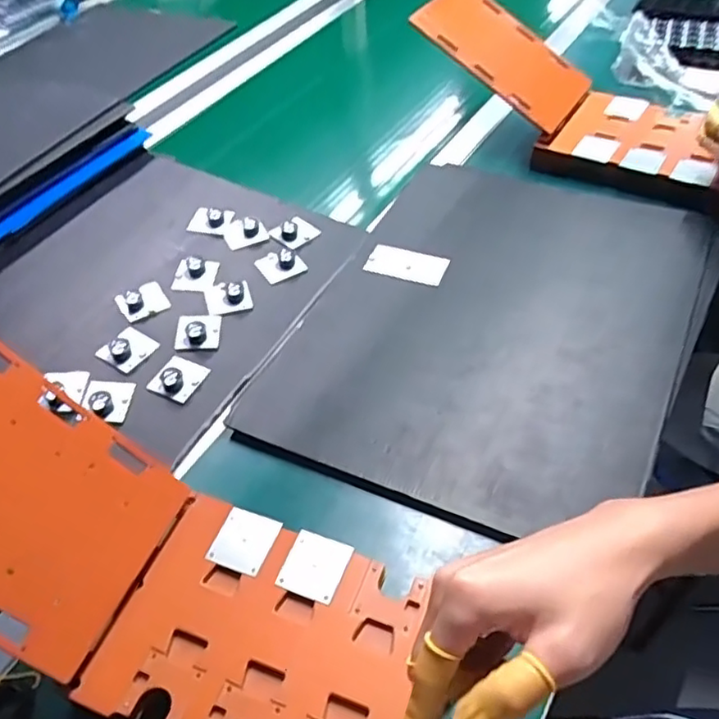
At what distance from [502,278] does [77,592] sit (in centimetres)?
50.2

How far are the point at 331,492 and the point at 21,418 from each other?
250mm

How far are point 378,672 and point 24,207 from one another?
68.7 centimetres

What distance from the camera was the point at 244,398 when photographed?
623 mm

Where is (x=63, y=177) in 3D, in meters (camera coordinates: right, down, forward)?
(-0.375, -0.228, 0.817)

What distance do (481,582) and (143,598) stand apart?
0.283 meters

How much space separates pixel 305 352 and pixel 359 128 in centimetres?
100.1

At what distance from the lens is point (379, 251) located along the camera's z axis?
0.741 metres

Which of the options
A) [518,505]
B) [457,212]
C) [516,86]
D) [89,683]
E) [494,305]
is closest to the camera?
[89,683]

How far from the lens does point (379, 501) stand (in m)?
0.537

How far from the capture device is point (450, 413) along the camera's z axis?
1.918 feet

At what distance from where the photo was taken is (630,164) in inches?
30.73

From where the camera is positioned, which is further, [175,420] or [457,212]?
[457,212]

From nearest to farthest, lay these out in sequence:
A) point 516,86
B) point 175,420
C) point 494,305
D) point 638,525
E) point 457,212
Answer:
point 638,525 → point 175,420 → point 494,305 → point 457,212 → point 516,86

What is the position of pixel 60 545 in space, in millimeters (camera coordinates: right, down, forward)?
(-206, 128, 425)

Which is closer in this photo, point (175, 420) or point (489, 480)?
point (489, 480)

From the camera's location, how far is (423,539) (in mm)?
517

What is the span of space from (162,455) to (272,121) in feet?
3.526

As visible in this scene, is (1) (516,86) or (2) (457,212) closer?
(2) (457,212)

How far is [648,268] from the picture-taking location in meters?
0.696

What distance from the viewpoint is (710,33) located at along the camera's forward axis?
3.018 ft

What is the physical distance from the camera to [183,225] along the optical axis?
0.776 meters

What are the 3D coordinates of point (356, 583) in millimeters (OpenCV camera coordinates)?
(-2, 164, 453)
